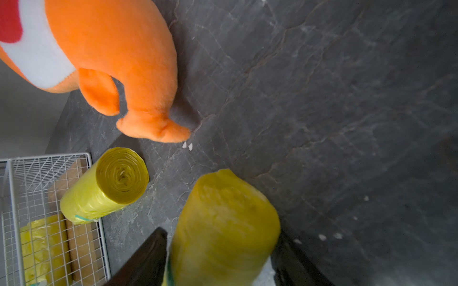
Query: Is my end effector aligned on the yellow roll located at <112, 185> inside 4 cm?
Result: No.
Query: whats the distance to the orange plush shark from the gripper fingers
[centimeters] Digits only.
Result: 16.3
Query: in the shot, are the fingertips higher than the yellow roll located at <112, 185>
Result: No.
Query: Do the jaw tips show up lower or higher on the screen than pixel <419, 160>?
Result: Lower.
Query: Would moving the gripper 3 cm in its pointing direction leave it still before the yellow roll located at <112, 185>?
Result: Yes.
